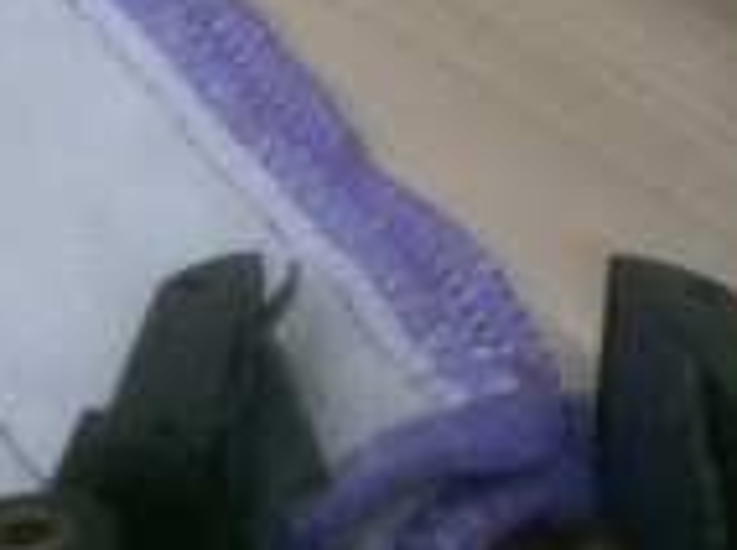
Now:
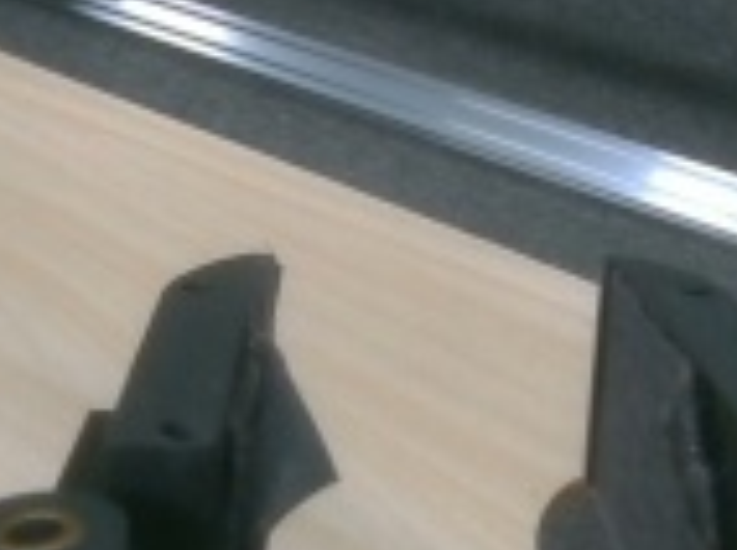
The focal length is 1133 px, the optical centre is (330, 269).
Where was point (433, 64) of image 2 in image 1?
out of view
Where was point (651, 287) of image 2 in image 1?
on the gripper
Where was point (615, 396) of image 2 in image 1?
on the gripper
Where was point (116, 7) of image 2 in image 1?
out of view
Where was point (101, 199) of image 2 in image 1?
out of view
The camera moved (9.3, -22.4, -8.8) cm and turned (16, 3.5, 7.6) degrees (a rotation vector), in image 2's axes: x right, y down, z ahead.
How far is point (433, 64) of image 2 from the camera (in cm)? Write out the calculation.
Match in image 1: out of view, so can't triangulate
Estimated depth ≈ 137.3 cm
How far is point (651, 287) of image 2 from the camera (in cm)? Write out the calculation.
Match in image 1: it moves with the camera, so can't triangulate
Estimated depth ≈ 10.3 cm
